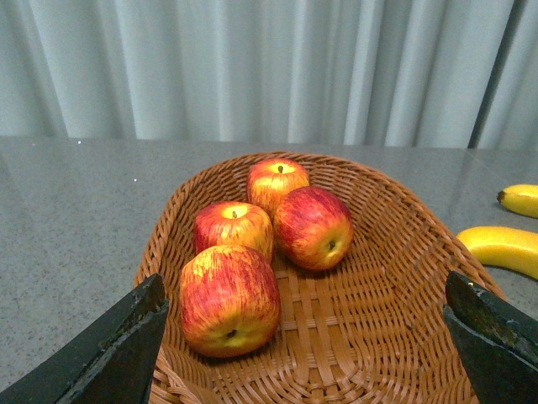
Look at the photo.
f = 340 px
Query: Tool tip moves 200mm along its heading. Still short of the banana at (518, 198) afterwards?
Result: Yes
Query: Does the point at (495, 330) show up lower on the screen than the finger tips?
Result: Yes
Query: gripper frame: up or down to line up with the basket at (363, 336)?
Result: Down
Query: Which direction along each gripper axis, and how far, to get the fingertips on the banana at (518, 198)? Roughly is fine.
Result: 306mm to the right, 130mm down, 289mm forward
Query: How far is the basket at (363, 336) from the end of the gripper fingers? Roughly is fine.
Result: 178mm
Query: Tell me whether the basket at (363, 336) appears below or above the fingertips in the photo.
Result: Below
